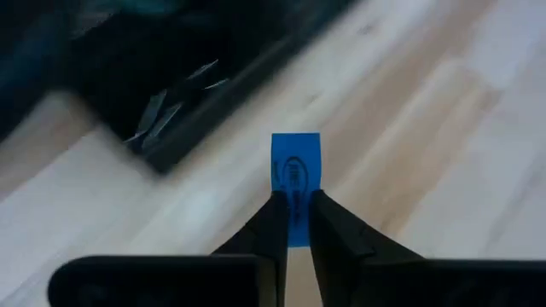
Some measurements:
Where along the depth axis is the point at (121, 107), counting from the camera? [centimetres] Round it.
The depth of the point at (121, 107) is 16 centimeters.
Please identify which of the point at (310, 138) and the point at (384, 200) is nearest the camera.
Looking at the point at (310, 138) and the point at (384, 200), the camera sits closer to the point at (310, 138).
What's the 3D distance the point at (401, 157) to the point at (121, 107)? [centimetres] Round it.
The segment joining the point at (401, 157) and the point at (121, 107) has a length of 17 centimeters.
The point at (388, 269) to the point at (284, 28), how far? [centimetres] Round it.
distance from the point at (388, 269) to the point at (284, 28) is roughly 18 centimeters
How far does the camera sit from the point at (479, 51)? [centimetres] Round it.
The camera's distance to the point at (479, 51) comes out to 20 centimeters.
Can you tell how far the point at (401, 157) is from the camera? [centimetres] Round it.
In this image, the depth of the point at (401, 157) is roughly 17 centimeters.
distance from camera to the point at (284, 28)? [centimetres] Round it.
The camera's distance to the point at (284, 28) comes out to 19 centimeters.
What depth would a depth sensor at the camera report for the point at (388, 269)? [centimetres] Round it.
The photo places the point at (388, 269) at a depth of 5 centimeters.
